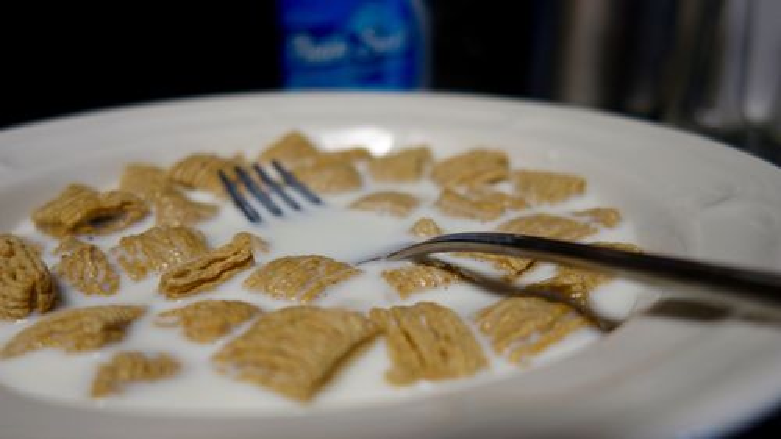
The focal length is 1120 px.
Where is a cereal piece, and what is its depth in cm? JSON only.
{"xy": [295, 349], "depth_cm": 18.8}
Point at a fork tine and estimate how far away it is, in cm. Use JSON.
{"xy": [239, 199], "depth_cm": 26.1}
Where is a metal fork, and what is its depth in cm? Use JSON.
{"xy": [266, 191], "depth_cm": 27.1}
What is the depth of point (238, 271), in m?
0.22
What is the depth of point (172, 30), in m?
0.36
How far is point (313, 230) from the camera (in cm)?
24.7
